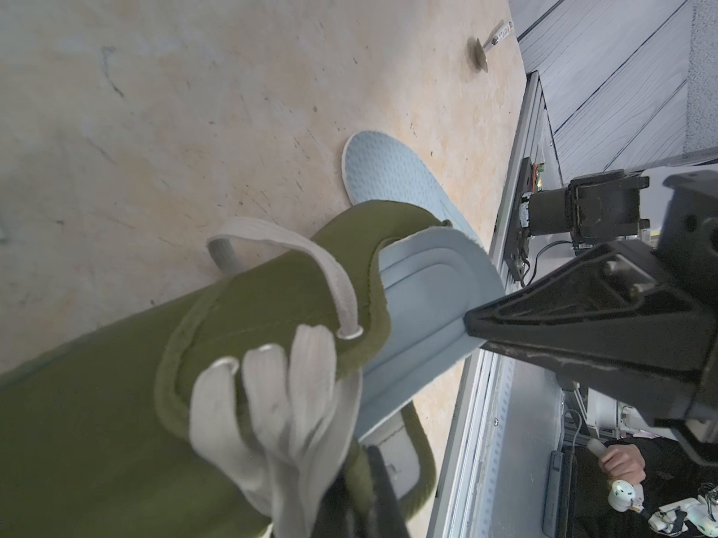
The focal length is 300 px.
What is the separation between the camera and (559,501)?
55.8 centimetres

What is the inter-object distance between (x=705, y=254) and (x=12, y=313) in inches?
9.69

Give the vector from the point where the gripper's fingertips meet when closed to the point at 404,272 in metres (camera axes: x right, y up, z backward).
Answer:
(0.025, 0.053, -0.052)

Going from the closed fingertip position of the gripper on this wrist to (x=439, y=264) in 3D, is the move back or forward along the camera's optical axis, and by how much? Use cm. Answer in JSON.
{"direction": "forward", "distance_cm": 6.0}

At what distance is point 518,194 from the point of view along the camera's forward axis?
1.510 ft

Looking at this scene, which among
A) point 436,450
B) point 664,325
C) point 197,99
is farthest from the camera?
point 436,450

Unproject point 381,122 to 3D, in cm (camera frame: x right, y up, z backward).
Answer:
(1.7, 10.4, -23.7)

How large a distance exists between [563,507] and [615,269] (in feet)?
2.092

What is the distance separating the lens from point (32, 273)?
0.309 ft

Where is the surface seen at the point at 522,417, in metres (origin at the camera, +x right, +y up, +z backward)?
(0.250, -0.214, -0.461)

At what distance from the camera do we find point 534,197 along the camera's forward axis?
0.458 meters

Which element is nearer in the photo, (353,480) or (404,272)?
(353,480)

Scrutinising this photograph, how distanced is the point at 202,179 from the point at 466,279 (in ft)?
0.442

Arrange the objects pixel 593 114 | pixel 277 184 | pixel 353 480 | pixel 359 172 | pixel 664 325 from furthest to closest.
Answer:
pixel 593 114 → pixel 359 172 → pixel 277 184 → pixel 664 325 → pixel 353 480

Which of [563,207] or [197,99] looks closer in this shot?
[197,99]

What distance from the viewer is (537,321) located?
0.460ft

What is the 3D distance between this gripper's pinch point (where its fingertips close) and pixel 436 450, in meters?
0.230

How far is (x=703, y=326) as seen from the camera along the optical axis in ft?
0.326

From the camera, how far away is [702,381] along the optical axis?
0.103 meters

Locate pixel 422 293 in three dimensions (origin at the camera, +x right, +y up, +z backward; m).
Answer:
(0.030, -0.012, -0.144)

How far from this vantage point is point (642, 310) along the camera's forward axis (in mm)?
116

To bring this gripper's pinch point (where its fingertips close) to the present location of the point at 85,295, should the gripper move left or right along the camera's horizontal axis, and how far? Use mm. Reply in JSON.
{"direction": "left", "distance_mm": 94}

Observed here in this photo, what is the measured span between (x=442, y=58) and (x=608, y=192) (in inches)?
10.25

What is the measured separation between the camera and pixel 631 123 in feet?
2.361

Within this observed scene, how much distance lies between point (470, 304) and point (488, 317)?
0.036 ft

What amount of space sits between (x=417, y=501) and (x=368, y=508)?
0.183 ft

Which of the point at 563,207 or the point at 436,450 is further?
the point at 563,207
